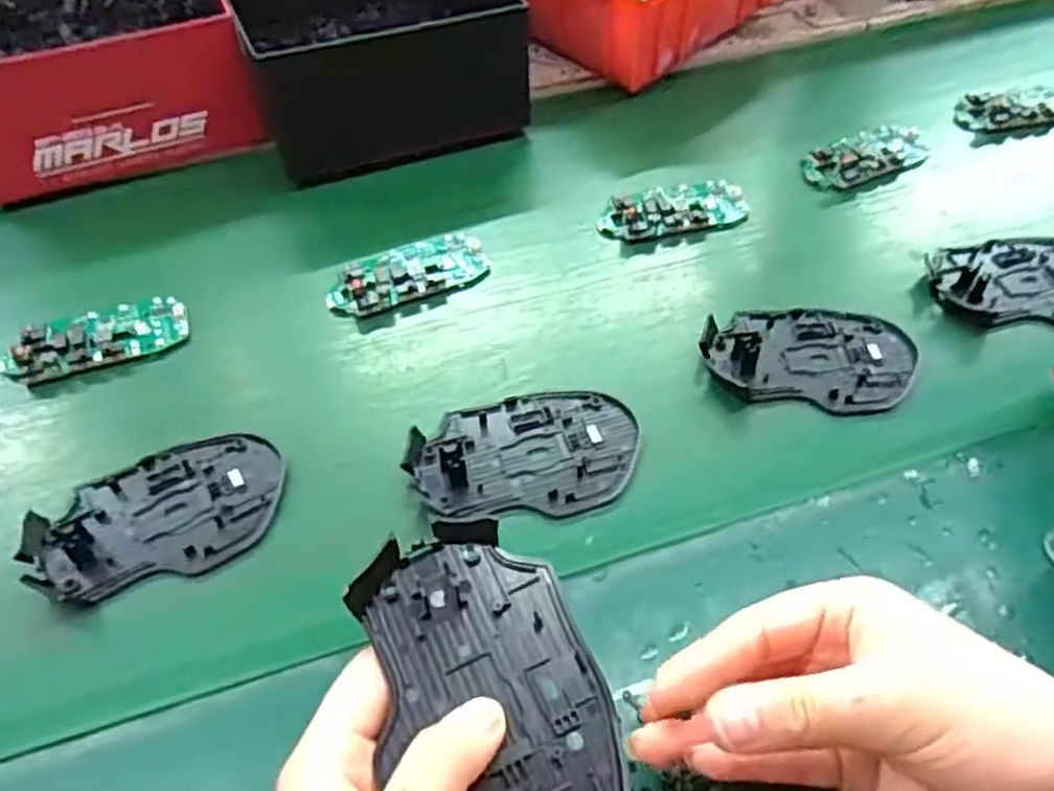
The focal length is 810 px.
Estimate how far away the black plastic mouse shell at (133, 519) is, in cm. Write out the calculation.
Edges: (13, 558), (286, 468)
Physical size: about 13.6 cm
Size in the image = sqrt((286 - 13)^2 + (558 - 468)^2) = 287 px
Depth = focal length * physical size / size in the image = 810 * 13.6 / 287 = 38.4 cm
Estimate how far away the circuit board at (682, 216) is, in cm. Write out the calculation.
Edges: (596, 224), (744, 198)
Physical size: about 9.9 cm
Size in the image = sqrt((744 - 596)^2 + (224 - 198)^2) = 150 px
Depth = focal length * physical size / size in the image = 810 * 9.9 / 150 = 53.5 cm
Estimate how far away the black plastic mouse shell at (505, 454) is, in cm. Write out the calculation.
Edges: (403, 454), (638, 454)
Physical size: about 11.7 cm
Size in the image = 638 - 403 = 235 px
Depth = focal length * physical size / size in the image = 810 * 11.7 / 235 = 40.3 cm
